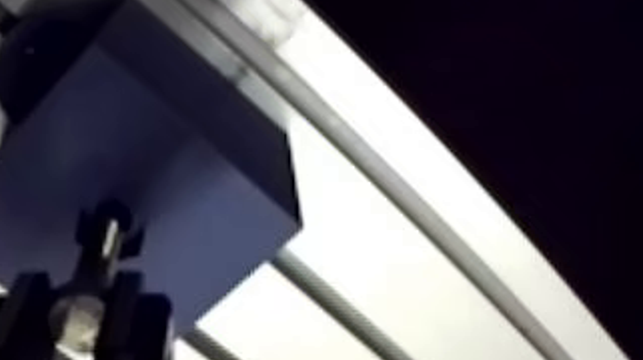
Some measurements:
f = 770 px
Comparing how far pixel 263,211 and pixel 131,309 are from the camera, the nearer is pixel 131,309.
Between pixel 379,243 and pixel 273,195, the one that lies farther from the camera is pixel 379,243.
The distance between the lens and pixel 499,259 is 0.298 metres.
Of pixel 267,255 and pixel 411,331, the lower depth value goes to pixel 267,255.
